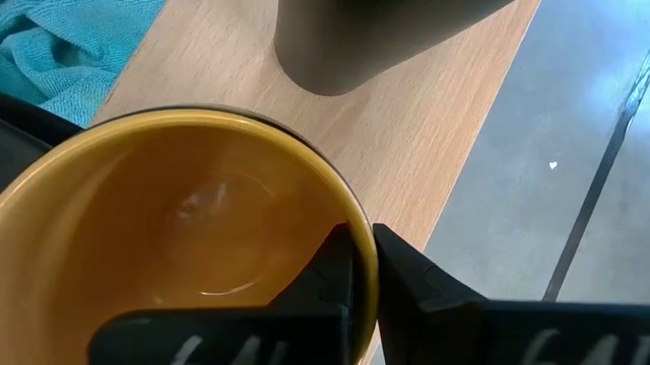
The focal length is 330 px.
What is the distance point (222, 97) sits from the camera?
0.555ft

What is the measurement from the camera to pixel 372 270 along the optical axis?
8.2cm

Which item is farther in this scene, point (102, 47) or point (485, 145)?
point (485, 145)

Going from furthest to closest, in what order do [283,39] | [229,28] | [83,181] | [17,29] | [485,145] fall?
[485,145] > [17,29] > [229,28] > [283,39] > [83,181]

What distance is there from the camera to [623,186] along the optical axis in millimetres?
1533

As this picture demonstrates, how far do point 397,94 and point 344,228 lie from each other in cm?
11.5

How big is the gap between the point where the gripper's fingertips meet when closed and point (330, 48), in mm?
69

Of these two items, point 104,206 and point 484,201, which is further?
point 484,201

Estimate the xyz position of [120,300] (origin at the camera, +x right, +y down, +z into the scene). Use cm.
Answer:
(-7.8, 4.3, 12.1)

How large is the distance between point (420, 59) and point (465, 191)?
4.138 feet

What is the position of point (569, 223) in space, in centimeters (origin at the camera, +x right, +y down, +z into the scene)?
(107.1, 17.6, 147.8)

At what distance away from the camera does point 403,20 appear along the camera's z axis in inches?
3.45

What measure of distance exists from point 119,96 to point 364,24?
0.13 meters

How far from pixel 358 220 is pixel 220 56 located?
0.429 feet

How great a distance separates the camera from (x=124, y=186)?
107 millimetres

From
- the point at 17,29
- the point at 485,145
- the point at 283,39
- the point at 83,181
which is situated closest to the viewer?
the point at 83,181

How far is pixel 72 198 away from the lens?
94mm

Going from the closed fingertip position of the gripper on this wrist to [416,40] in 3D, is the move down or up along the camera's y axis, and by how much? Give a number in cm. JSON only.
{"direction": "up", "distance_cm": 6.3}

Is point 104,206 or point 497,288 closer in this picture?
point 104,206

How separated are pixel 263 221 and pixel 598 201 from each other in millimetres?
1859

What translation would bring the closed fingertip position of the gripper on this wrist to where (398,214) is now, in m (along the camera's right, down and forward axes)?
(0.028, -0.001, 0.082)

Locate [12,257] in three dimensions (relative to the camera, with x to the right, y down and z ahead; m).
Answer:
(-0.084, 0.019, 0.086)

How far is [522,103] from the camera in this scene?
1.38m

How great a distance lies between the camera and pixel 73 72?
0.25 m

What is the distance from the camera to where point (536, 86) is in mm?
1392

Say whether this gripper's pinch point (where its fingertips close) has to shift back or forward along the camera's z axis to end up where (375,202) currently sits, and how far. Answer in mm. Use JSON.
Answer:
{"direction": "forward", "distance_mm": 79}

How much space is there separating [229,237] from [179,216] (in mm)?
21
